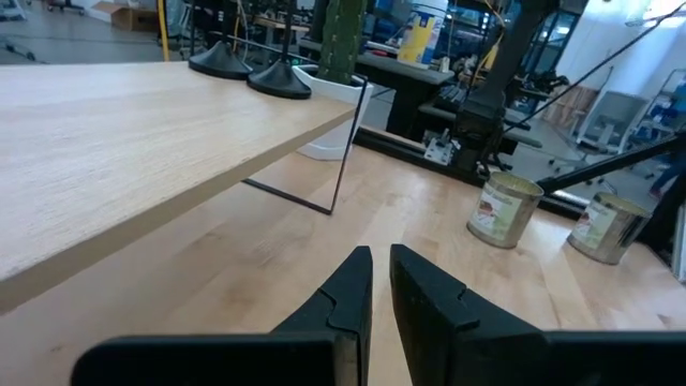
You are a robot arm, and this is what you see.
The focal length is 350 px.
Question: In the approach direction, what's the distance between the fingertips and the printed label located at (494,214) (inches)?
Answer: 13.7 inches

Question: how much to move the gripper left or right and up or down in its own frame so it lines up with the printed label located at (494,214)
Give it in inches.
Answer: Right 7.7 inches; down 5.2 inches

